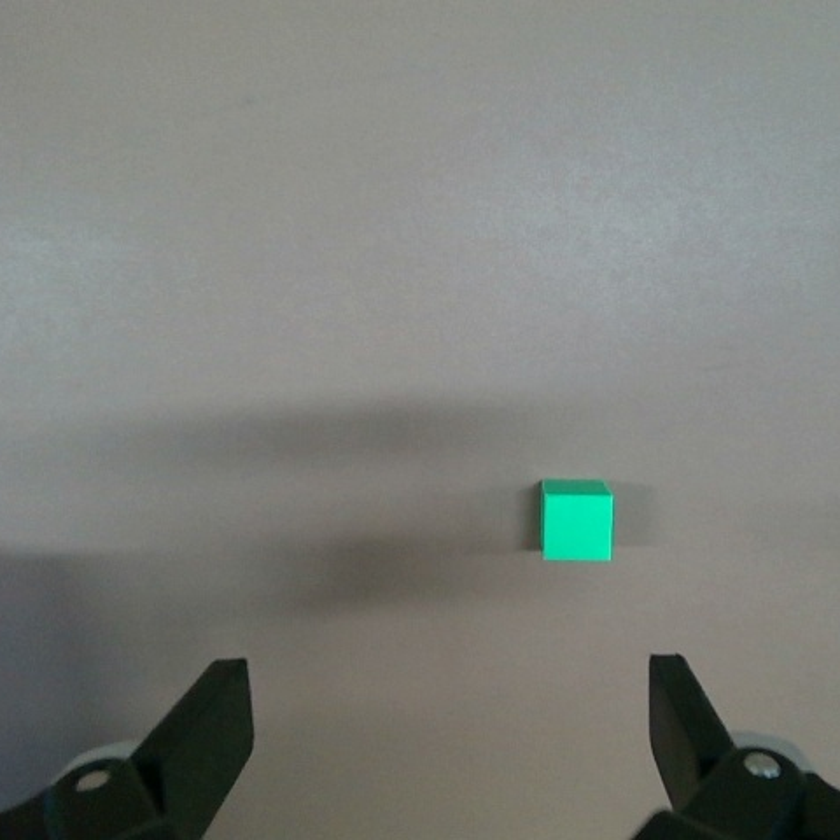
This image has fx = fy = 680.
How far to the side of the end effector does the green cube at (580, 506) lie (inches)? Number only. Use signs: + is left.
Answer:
-2.2
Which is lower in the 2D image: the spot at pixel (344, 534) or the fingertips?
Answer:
the fingertips
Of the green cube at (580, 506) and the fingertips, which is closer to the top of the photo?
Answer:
the green cube at (580, 506)
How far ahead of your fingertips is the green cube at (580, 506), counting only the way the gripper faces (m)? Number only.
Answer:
0.183
